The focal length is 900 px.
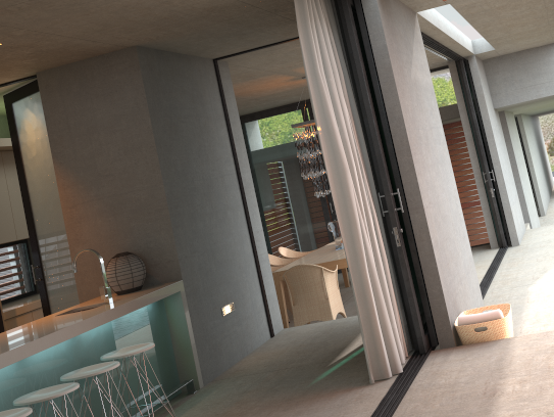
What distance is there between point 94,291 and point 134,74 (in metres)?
1.92

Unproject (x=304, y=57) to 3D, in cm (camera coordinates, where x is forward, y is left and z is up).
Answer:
(651, -20, 110)

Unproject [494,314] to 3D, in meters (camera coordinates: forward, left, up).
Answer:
(7.10, -1.69, -0.82)

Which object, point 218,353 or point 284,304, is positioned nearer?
point 218,353

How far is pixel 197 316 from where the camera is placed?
26.3 ft

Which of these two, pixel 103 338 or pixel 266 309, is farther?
pixel 266 309

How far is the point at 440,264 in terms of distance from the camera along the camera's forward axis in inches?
288

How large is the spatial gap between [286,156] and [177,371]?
944cm

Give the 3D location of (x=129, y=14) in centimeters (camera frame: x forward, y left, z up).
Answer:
(656, 109, 141)

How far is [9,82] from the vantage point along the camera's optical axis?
27.3 feet

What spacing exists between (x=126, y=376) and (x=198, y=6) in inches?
111

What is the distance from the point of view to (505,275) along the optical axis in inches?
479

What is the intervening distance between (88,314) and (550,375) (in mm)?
3214

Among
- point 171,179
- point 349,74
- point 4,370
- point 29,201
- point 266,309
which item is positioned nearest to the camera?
point 4,370

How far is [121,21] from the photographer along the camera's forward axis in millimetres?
6754

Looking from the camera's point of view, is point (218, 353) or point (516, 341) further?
point (218, 353)

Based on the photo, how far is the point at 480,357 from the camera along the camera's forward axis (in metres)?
6.65

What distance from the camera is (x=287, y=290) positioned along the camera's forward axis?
12521 millimetres

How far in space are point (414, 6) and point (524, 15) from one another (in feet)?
10.2

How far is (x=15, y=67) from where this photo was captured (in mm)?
7724

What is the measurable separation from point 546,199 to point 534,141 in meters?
2.32

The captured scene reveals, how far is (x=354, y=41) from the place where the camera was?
703 centimetres

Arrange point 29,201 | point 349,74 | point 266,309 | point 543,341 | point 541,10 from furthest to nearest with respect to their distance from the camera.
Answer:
point 541,10 > point 266,309 > point 29,201 > point 349,74 > point 543,341
